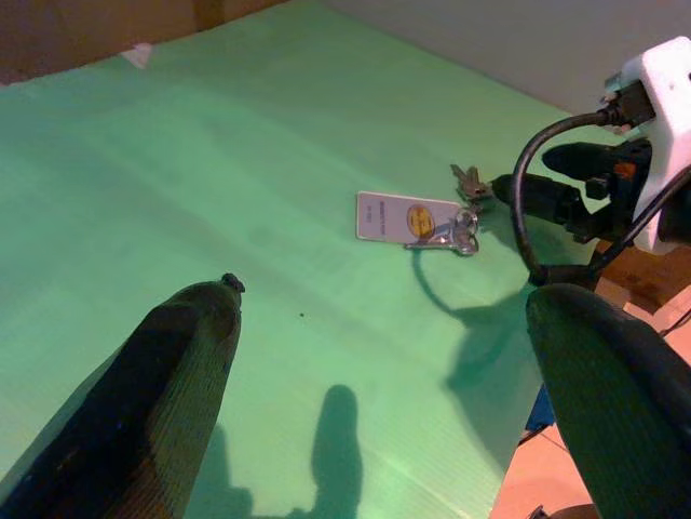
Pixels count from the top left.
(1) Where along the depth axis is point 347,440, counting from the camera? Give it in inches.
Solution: 8.5 in
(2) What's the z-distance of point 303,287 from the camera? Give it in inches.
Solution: 10.8 in
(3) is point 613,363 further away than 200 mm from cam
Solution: nope
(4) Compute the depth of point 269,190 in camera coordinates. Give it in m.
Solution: 0.334 m
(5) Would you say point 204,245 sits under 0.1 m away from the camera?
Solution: nope
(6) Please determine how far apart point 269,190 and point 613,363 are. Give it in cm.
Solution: 29.2 cm
